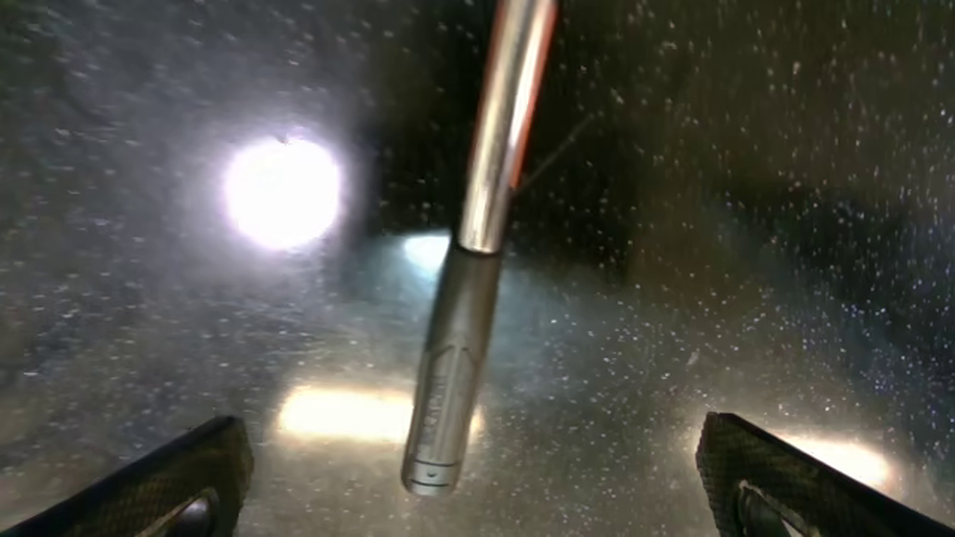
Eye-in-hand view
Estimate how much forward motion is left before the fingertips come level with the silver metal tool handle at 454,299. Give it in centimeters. 2.8 centimeters
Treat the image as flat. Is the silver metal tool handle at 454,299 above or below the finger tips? above
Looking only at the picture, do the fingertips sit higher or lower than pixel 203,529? higher
